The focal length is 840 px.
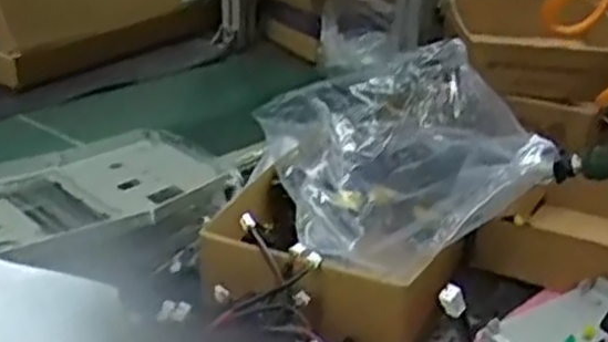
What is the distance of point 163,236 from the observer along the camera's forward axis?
687mm

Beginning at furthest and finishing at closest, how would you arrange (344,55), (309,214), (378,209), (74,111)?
1. (74,111)
2. (344,55)
3. (378,209)
4. (309,214)

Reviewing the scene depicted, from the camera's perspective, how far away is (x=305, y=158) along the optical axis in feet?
2.479

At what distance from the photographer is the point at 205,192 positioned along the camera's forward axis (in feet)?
2.267

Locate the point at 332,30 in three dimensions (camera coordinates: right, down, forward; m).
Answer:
(0.038, -0.185, 1.099)

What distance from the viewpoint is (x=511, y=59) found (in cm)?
75.7

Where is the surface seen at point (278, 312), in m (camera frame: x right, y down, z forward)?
(-0.018, 0.100, 0.591)

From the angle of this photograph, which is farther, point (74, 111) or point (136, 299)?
point (74, 111)

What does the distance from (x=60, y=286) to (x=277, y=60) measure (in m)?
0.722

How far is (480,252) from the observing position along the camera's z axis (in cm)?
71.4

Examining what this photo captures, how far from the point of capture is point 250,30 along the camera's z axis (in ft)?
4.147

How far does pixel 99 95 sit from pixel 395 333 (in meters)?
0.738

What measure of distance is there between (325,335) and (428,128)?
20.9cm

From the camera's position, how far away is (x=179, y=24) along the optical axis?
128.3cm

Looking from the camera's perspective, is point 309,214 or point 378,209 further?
point 378,209

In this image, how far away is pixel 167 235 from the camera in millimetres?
687

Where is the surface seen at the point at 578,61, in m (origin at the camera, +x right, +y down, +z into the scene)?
(0.224, -0.089, 0.683)

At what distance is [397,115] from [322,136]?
73mm

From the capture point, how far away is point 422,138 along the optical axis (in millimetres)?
720

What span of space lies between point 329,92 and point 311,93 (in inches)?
0.77

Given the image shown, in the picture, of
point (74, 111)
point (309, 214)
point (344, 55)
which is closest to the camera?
point (309, 214)

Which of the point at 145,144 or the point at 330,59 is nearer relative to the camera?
the point at 145,144

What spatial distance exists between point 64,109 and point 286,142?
0.514m
